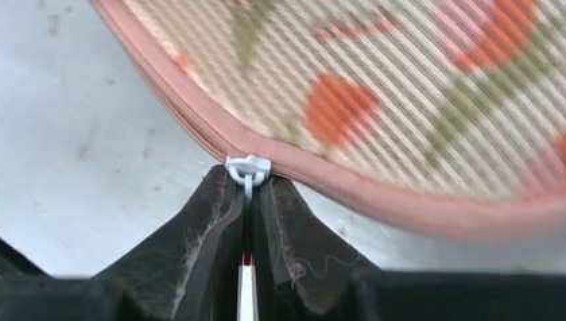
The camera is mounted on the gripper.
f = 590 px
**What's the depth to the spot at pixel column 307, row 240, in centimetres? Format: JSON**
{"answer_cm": 10}

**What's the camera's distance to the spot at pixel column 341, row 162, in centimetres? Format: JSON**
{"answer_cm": 13}

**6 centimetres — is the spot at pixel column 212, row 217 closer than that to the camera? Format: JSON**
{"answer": false}

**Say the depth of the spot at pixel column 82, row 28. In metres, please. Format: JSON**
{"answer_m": 0.29}

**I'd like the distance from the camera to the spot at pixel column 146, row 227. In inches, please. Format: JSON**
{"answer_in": 10}

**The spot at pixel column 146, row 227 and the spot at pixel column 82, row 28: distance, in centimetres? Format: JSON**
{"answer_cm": 11}

